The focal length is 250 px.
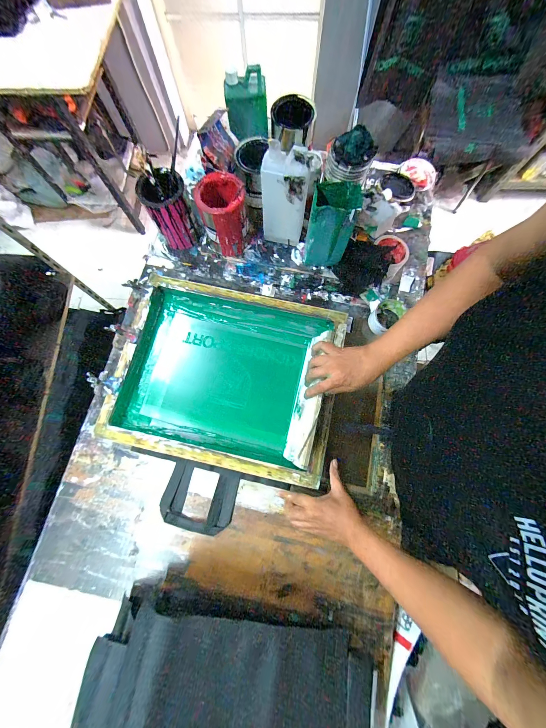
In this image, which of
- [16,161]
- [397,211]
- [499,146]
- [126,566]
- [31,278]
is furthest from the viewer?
[16,161]

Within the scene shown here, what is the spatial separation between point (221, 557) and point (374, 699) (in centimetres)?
34.9

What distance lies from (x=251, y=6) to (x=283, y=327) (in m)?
2.022

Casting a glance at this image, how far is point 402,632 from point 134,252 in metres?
2.178

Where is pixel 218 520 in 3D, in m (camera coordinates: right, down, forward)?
(-0.117, 0.339, 0.539)

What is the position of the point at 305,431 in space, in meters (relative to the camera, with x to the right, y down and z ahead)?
(0.062, 0.130, 0.476)

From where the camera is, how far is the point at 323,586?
1.667ft

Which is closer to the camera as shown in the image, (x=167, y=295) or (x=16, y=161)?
(x=167, y=295)

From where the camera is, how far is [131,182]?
1554 millimetres

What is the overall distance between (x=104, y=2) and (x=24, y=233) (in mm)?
1320

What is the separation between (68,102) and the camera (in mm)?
1081

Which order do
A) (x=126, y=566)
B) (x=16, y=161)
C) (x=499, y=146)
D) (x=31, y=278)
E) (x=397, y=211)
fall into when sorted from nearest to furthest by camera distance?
1. (x=126, y=566)
2. (x=397, y=211)
3. (x=31, y=278)
4. (x=499, y=146)
5. (x=16, y=161)

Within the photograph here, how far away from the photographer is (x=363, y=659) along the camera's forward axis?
0.459 meters

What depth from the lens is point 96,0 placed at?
3.631 ft

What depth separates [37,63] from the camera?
114.0 cm

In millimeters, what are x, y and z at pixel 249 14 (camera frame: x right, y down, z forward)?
(-135, -2019, 1440)

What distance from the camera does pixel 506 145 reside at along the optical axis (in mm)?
1381

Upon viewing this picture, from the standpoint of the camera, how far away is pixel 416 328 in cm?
41.7

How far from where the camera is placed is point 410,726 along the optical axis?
50.0cm

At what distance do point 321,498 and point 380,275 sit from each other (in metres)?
0.547

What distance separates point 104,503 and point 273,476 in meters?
0.381

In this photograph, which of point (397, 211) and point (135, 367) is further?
point (397, 211)

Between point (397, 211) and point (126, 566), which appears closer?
point (126, 566)
